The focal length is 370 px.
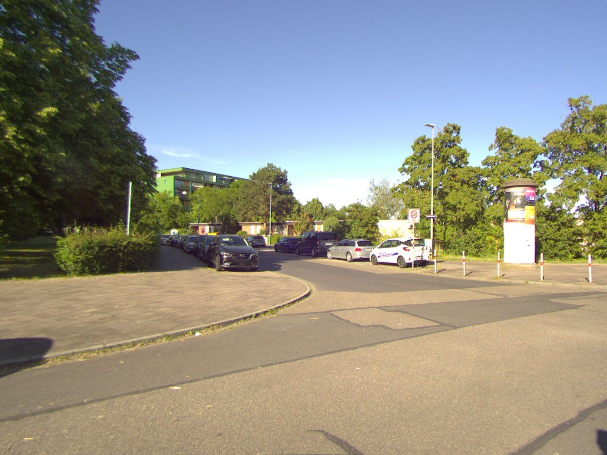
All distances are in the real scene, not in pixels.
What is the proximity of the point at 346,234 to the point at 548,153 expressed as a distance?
16.5 m

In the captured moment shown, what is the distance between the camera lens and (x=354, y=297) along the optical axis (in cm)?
887

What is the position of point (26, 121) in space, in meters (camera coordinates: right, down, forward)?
(-8.51, -3.14, 11.87)

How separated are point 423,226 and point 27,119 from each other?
2448 cm

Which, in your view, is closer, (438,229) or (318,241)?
(438,229)

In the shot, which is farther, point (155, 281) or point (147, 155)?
point (147, 155)

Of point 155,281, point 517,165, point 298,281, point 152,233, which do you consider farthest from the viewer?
point 517,165

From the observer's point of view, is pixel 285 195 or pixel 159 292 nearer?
pixel 159 292

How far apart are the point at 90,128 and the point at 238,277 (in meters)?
9.14

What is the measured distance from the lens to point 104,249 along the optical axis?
42.3 feet

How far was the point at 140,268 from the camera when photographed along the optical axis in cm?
1386

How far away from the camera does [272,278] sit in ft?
39.6

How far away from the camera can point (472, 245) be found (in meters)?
24.9

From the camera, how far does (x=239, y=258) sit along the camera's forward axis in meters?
15.8

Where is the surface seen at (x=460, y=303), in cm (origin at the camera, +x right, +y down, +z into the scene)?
(344, 162, 805)

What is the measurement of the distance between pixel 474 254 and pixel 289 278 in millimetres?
15718

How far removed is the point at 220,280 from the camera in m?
11.2

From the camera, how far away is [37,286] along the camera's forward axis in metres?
9.27

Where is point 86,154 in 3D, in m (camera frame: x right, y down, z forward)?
(-8.25, -2.67, 14.56)

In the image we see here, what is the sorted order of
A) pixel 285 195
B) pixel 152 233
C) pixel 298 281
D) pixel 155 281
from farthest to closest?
pixel 285 195
pixel 152 233
pixel 298 281
pixel 155 281

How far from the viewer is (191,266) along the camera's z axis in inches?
622

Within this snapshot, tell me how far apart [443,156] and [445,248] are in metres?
6.41

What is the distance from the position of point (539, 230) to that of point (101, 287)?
2359 cm
